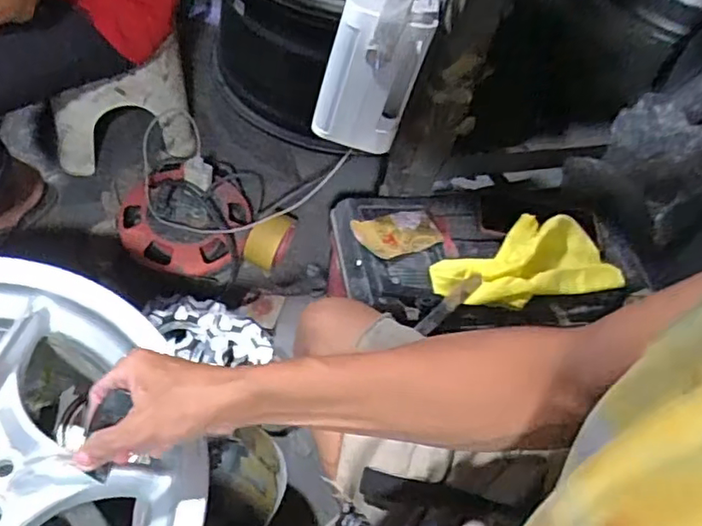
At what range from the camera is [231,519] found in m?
0.676

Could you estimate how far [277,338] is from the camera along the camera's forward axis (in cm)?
87.2

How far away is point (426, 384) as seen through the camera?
42.3 centimetres

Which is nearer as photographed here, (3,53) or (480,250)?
(3,53)

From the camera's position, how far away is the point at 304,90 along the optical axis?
1.020 metres

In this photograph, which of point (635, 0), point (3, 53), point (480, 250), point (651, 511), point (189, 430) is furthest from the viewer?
point (635, 0)

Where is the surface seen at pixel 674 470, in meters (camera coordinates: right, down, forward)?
(0.131, 0.086, 0.271)

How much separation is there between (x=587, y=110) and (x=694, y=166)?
429 mm

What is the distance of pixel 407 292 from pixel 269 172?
1.417ft

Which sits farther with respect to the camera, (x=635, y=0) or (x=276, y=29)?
(x=635, y=0)

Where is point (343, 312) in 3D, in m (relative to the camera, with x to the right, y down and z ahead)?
(-0.013, 0.056, 0.680)

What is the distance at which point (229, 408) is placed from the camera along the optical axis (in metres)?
0.413

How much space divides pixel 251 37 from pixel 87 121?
306mm

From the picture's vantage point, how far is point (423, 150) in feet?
2.669

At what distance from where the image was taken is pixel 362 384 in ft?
1.388

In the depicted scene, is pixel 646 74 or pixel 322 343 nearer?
pixel 322 343

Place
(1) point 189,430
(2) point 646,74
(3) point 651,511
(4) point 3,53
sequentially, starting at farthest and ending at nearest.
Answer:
1. (2) point 646,74
2. (4) point 3,53
3. (1) point 189,430
4. (3) point 651,511

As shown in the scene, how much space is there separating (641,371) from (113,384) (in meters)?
0.356

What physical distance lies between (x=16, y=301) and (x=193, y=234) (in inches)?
13.36

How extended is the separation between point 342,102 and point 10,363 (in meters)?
0.428

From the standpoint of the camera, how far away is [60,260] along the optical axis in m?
0.839

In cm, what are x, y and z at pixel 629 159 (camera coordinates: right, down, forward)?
(38.4, -14.8, 89.4)

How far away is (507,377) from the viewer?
0.416 meters
